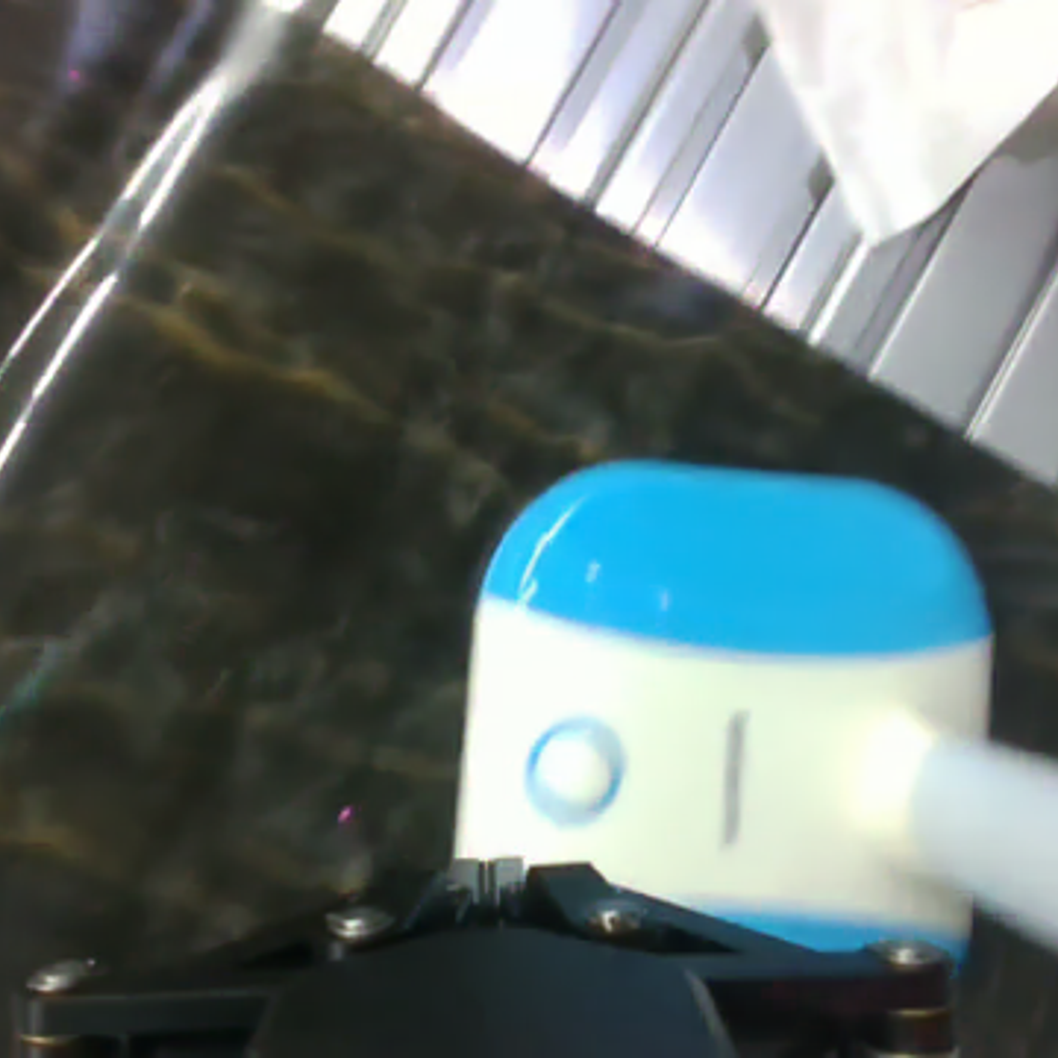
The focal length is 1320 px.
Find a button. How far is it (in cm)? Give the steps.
Location: (577, 759)
Edges: (539, 806), (612, 733)
Apparent span = sqrt((612 - 539)**2 + (806 - 733)**2) = 103 px
Physical span ~ 2.9 cm
Distance = focal length * physical span / apparent span = 1320 * 2.9 / 103 = 37.2 cm
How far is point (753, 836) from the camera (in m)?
0.380
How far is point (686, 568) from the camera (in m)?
0.388
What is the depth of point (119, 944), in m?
0.381
